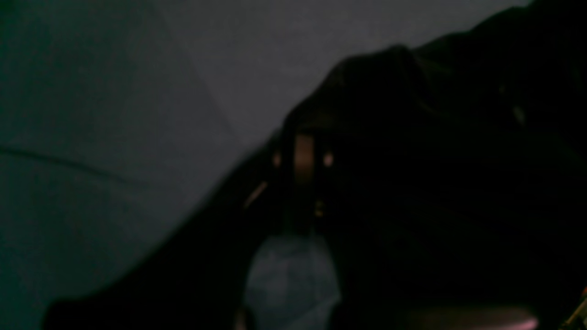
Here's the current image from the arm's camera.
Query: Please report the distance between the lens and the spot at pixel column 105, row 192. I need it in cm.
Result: 12.2 centimeters
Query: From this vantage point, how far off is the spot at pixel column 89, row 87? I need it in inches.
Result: 4.4 inches
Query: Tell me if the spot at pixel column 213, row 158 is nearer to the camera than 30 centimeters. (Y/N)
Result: Y
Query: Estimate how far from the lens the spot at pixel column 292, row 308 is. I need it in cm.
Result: 15.2 centimeters
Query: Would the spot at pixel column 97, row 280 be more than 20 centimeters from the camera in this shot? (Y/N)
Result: N
